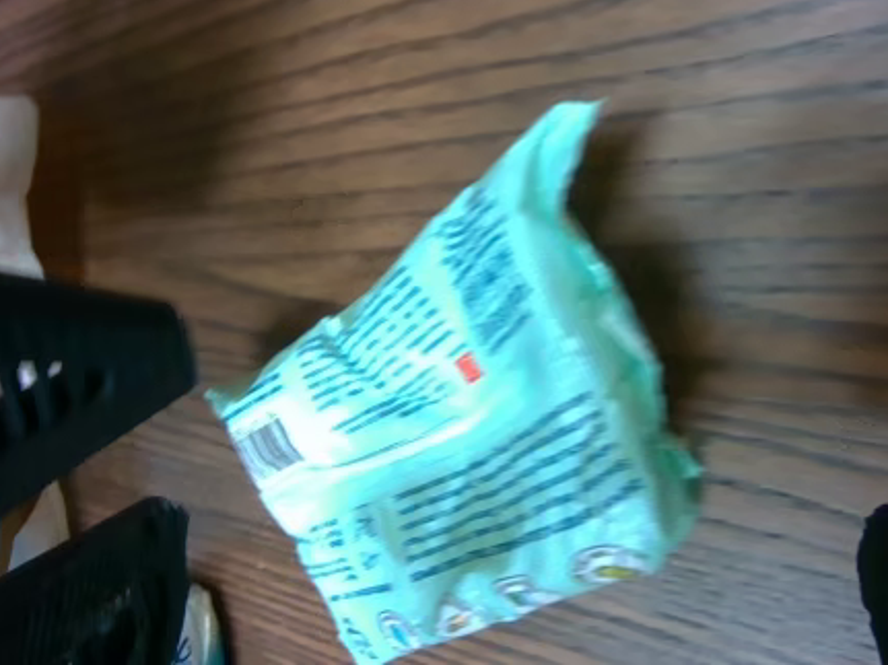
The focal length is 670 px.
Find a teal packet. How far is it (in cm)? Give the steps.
Location: (470, 468)
Edges: (404, 253), (528, 610)
Size in the image = √((528 − 404)² + (610 − 253)²) = 378 px
Physical size ≈ 6.9 cm
Distance = focal length × physical size / size in the image = 670 × 6.9 / 378 = 12.2 cm
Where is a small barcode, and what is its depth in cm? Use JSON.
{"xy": [268, 451], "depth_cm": 14.6}
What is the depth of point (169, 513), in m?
0.090
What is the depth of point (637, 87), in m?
0.128
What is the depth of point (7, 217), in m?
0.189
